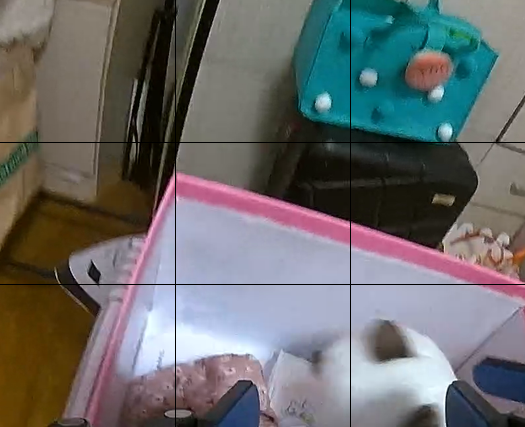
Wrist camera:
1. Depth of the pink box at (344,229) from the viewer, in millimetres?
223
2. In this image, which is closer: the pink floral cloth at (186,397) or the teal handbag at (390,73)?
pink floral cloth
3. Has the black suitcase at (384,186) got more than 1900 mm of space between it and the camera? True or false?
False
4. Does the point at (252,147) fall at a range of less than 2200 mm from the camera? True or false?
True
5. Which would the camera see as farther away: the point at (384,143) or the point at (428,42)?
point at (384,143)
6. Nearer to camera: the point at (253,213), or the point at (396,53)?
point at (253,213)
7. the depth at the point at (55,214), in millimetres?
1163
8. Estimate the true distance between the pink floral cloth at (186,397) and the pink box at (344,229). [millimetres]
103
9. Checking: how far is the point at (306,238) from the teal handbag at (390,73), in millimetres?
564
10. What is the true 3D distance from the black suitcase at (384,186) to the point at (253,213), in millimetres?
612
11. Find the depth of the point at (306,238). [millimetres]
227
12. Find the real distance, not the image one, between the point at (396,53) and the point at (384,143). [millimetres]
161
